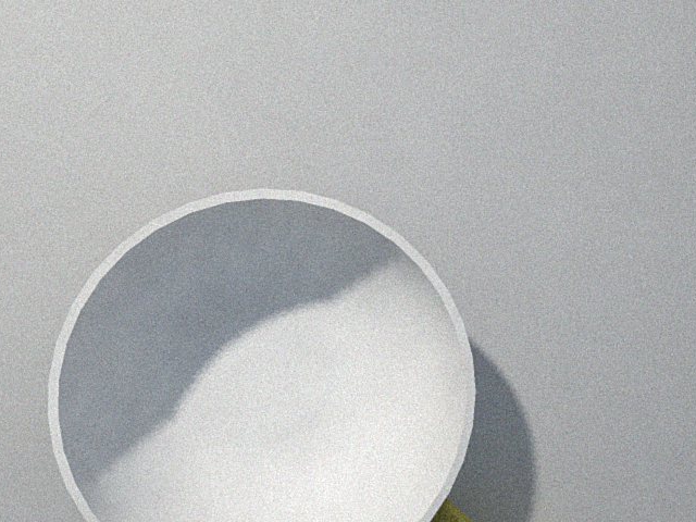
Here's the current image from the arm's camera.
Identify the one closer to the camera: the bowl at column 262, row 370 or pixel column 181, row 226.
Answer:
pixel column 181, row 226
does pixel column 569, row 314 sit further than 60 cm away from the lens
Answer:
no
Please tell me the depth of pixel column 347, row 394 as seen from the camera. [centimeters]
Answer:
27.7 cm
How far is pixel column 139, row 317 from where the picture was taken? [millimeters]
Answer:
254 mm
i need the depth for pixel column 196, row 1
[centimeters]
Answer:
25.9 cm
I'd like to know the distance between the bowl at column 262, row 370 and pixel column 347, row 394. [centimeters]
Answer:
3.3 cm
